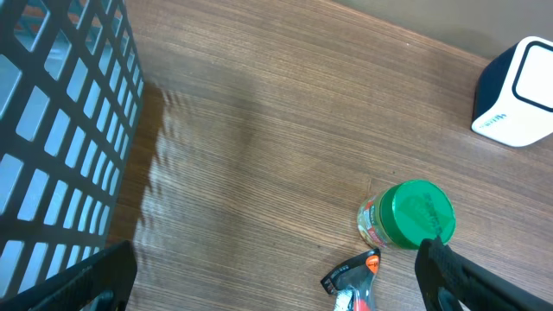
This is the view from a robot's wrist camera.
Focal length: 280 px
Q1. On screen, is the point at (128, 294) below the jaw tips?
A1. Yes.

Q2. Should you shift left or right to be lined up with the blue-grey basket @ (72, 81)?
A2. Hmm, left.

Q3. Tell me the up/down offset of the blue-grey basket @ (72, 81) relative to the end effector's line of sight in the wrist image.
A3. Move 3.9 cm up.

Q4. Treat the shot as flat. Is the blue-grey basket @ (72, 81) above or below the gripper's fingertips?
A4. The blue-grey basket @ (72, 81) appears above the gripper's fingertips in the shot.

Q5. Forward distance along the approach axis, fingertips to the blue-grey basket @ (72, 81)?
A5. 10.1 cm in the pointing direction.

